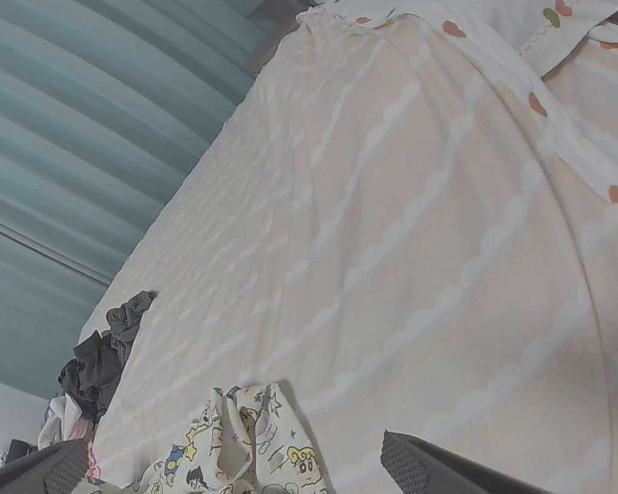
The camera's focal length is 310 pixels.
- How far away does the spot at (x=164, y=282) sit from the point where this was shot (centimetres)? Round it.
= 78
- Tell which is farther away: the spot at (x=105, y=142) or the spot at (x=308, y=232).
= spot at (x=105, y=142)
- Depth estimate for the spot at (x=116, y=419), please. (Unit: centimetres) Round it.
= 58
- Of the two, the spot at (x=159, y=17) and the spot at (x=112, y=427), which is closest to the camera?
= spot at (x=112, y=427)
